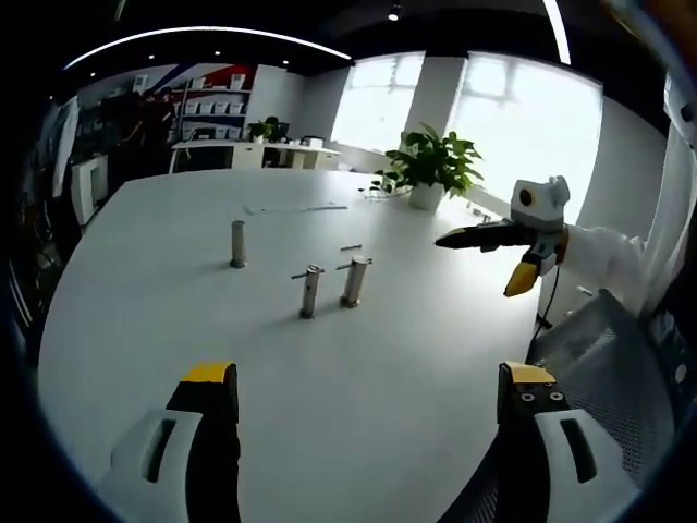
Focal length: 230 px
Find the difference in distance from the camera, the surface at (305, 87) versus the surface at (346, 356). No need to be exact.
4.1 m.
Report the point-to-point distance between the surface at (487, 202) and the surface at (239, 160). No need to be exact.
3.0 m.
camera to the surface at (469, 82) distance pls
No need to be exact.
1.9 m.
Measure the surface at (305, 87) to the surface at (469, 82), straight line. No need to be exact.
4.2 m.
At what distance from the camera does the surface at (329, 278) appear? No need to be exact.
0.3 m.
